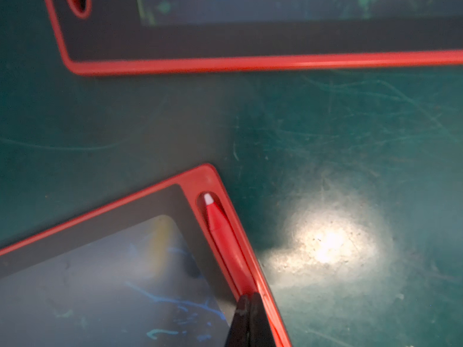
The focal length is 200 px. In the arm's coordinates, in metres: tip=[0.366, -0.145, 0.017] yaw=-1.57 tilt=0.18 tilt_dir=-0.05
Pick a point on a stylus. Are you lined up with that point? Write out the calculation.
Stylus: at (218, 224)
Going straight down, the gripper lands at: (250, 289)
Offset right in the picture ~ -0.013 m
Offset up in the picture ~ 0.036 m
Picture right, in the arm's axes = (cos(yaw), sin(yaw)) = (cos(-1.57), sin(-1.57)) = (0.001, -1.000)
Picture up, in the arm's axes = (-sin(yaw), cos(yaw)) = (1.000, 0.001)
Move = offset right * picture right + offset up * picture up = -0.013 * (0.001, -1.000) + 0.036 * (1.000, 0.001) = (0.036, 0.013) m
Goal = tip + move = (0.366, -0.145) + (0.036, 0.013) = (0.402, -0.132) m
Distance to move = sqrt(0.036**2 + 0.013**2) = 0.038 m
Lined up (within 0.02 m)? 0.038 >= 0.02, so no
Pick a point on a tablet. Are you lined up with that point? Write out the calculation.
Tablet: at (120, 32)
Going straight down, the gripper lands at: (250, 289)
Offset right in the picture ~ -0.042 m
Offset up in the picture ~ 0.102 m
Picture right, in the arm's axes = (cos(yaw), sin(yaw)) = (cos(-1.57), sin(-1.57)) = (0.001, -1.000)
Picture up, in the arm's axes = (-sin(yaw), cos(yaw)) = (1.000, 0.001)
Move = offset right * picture right + offset up * picture up = -0.042 * (0.001, -1.000) + 0.102 * (1.000, 0.001) = (0.102, 0.042) m
Goal = tip + move = (0.366, -0.145) + (0.102, 0.042) = (0.468, -0.103) m
Distance to move = sqrt(0.102**2 + 0.042**2) = 0.110 m
Lined up (within 0.02 m)? 0.110 >= 0.02, so no
